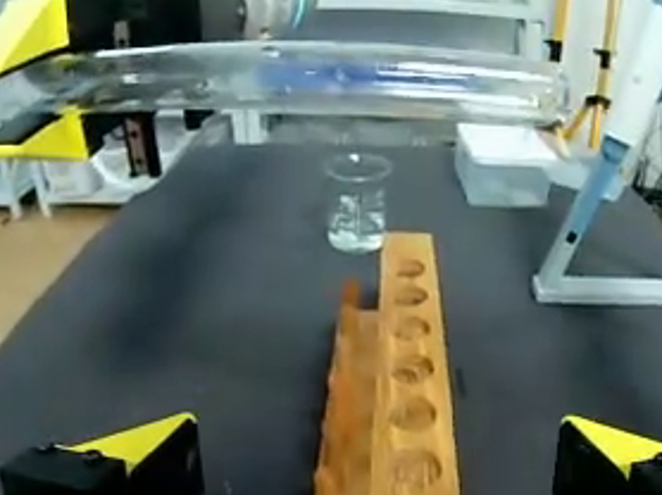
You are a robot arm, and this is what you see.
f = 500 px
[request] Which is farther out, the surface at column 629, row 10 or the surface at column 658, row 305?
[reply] The surface at column 629, row 10.
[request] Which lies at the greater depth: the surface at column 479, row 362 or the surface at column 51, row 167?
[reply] The surface at column 51, row 167 is further away.
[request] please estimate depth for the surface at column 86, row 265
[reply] The surface at column 86, row 265 sits about 49.0 cm away.
